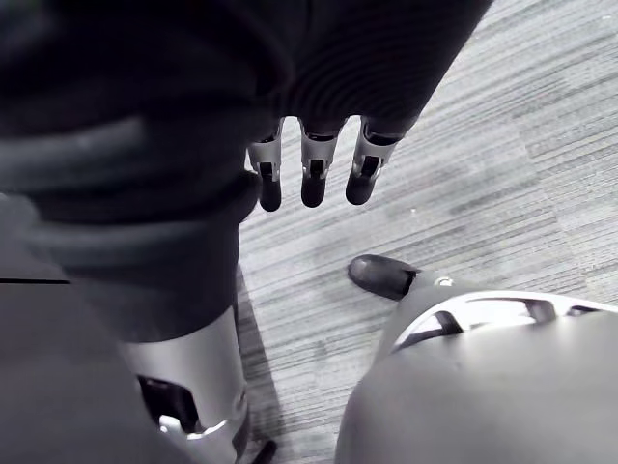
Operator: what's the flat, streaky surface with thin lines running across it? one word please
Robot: floor
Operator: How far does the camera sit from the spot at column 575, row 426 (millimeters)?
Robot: 75mm.
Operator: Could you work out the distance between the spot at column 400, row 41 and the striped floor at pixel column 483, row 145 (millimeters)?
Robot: 538mm.
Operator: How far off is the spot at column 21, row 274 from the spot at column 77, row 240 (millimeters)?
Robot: 279mm.
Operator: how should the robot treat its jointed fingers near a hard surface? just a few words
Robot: move slowly, avoid bumping them
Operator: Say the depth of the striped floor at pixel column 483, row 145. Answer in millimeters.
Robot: 499mm.
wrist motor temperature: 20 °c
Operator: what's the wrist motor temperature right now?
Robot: the wrist motor is at 20 °c.
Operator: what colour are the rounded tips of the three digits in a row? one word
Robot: black
